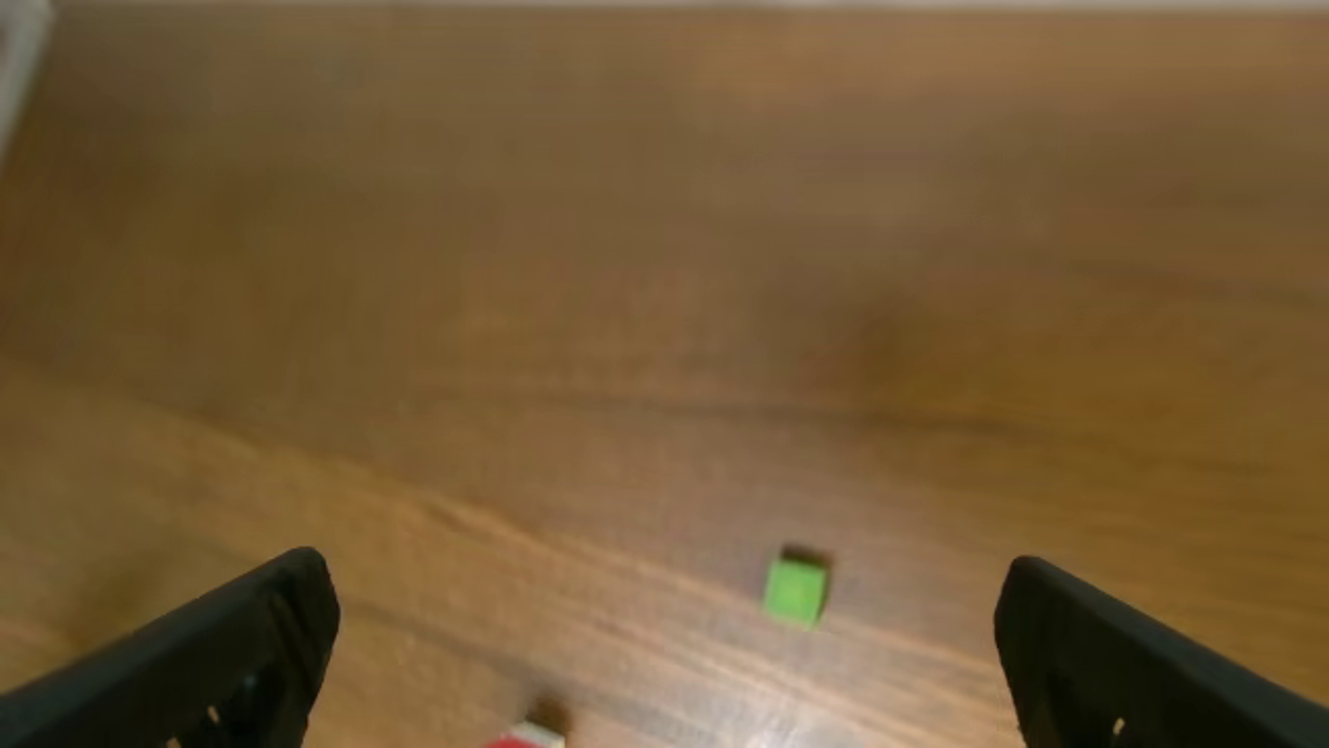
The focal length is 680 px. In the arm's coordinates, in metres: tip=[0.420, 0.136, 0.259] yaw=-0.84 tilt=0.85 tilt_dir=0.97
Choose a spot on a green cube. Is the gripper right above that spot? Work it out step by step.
Green cube: at (792, 586)
Spot straight below the gripper: (797, 604)
Offset right in the image ≈ -0.003 m
Offset up in the image ≈ 0.008 m
Image right, in the arm's axes = (cos(yaw), sin(yaw)) = (cos(-0.84), sin(-0.84)) = (0.667, -0.745)
Image up, in the arm's axes = (-sin(yaw), cos(yaw)) = (0.745, 0.667)
Move = offset right * image right + offset up * image up = -0.003 * (0.667, -0.745) + 0.008 * (0.745, 0.667) = (0.004, 0.008) m
New position = tip + move = (0.420, 0.136) + (0.004, 0.008) = (0.424, 0.144) m
Distance to move = sqrt(0.004^2 + 0.008^2) = 0.009 m
Lined up (within 0.02 m)? 0.009 < 0.02, so yes
